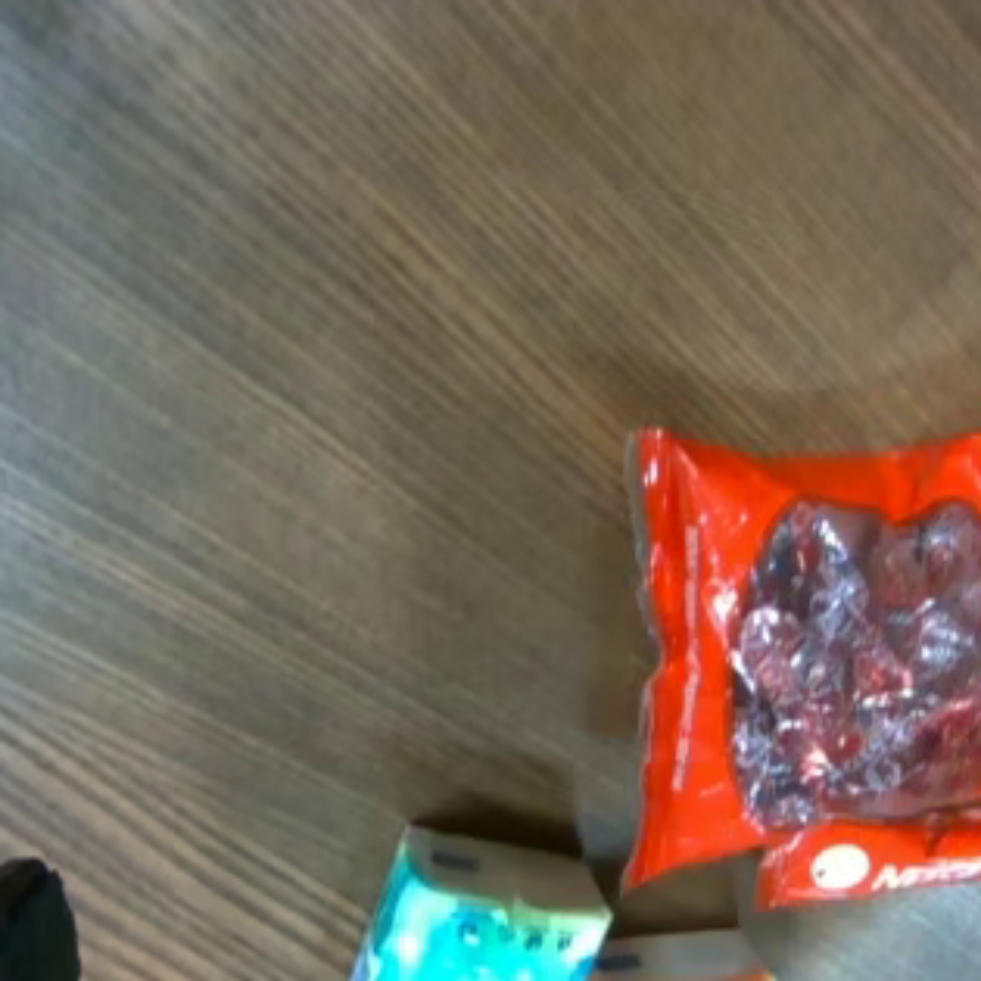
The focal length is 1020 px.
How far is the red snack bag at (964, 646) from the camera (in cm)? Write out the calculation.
True size ≈ 8.6 cm
Edge pixels: (956, 440), (971, 798)
Size in pixels = √((971 − 956)² + (798 − 440)²) = 358 px
Depth = focal length × true size / size in pixels = 1020 × 8.6 / 358 = 24.5 cm
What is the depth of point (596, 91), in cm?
20.7
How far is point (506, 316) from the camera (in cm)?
21.8
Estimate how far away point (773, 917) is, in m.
0.293
